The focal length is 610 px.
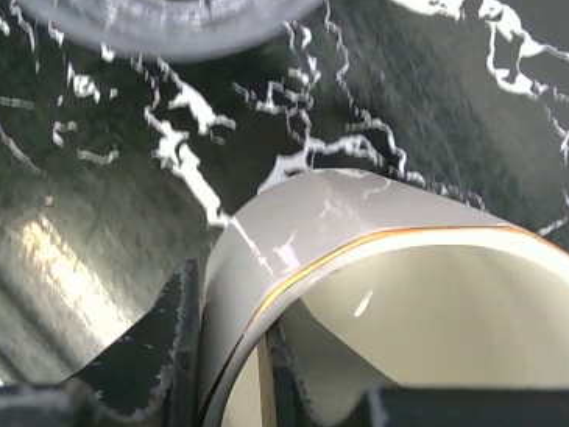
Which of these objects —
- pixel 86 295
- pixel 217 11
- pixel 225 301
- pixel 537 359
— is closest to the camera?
pixel 225 301

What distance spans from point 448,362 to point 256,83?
4.11 inches

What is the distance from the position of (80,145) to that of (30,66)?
3.0cm

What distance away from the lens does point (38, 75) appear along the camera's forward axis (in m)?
0.193

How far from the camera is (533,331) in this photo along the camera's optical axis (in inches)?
5.68

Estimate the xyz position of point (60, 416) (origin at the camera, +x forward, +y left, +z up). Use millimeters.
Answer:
(36, 14, -12)

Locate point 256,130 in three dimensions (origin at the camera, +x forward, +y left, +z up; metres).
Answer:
(0.206, 0.010, 0.028)

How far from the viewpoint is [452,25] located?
20.4 centimetres

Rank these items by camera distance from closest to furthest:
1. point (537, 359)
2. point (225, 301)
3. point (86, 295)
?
point (225, 301) → point (537, 359) → point (86, 295)

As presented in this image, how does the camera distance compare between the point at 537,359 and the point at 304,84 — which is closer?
the point at 537,359

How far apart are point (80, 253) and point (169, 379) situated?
0.468 feet

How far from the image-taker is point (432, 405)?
0.034 m

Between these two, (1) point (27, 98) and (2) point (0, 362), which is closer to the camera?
(1) point (27, 98)

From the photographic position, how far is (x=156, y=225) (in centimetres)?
21.1

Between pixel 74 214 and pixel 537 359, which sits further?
pixel 74 214

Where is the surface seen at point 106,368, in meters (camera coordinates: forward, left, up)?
(0.084, 0.025, -0.022)

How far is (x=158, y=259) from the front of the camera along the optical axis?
0.703 feet

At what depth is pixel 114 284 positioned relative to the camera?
215 millimetres

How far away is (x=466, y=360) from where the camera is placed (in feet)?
0.540

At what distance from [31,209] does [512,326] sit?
15.4cm

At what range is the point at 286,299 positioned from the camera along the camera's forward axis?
0.104 metres

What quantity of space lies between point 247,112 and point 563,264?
116 millimetres

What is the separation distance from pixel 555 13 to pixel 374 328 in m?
0.121
